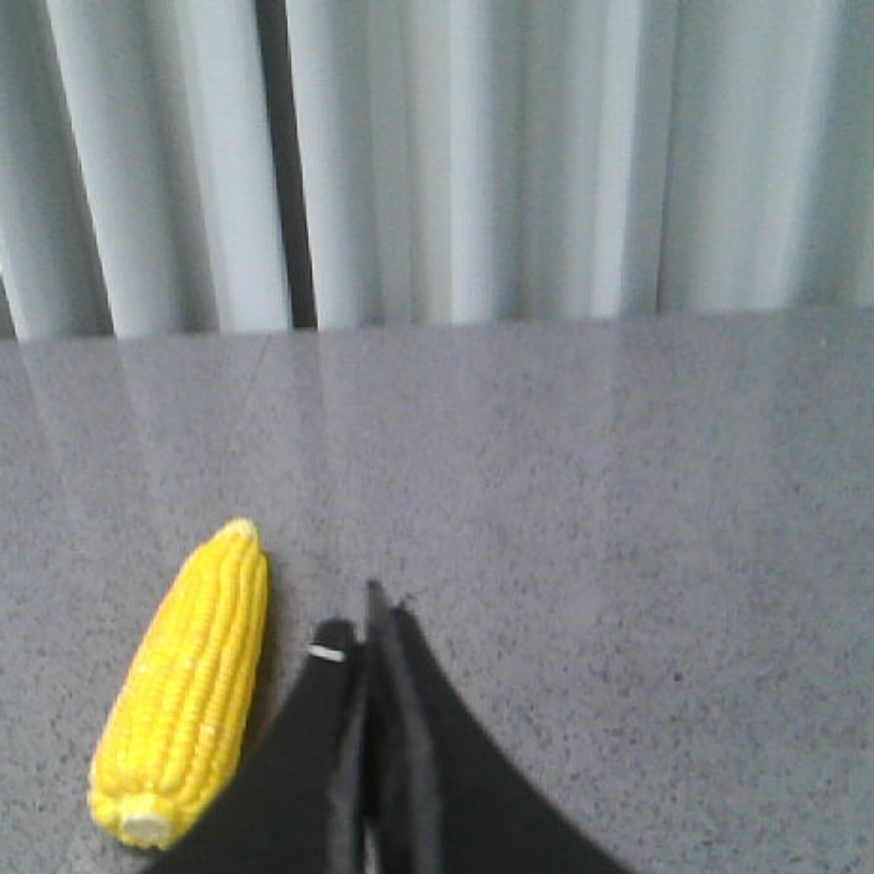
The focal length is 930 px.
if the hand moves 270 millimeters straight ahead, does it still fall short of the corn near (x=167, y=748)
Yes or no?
No
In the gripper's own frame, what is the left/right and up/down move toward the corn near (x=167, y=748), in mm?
69 millimeters to the left, 147 millimeters down
